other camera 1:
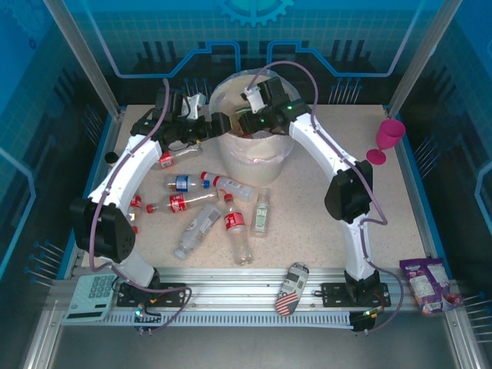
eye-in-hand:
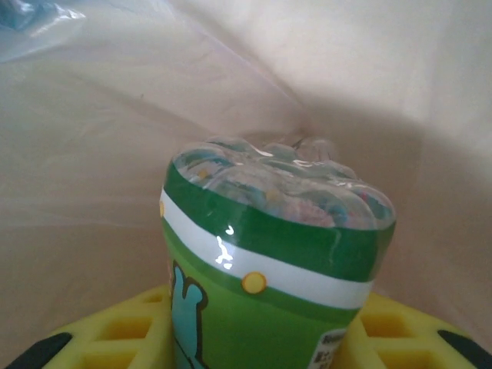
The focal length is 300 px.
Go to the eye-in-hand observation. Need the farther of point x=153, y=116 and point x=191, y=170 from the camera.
point x=153, y=116
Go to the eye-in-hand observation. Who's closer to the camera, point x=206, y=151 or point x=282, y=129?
point x=206, y=151
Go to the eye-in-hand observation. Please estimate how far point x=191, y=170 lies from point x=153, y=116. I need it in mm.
68
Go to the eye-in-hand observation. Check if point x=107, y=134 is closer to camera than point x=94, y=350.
no
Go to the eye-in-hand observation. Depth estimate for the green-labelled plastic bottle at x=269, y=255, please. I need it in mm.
53
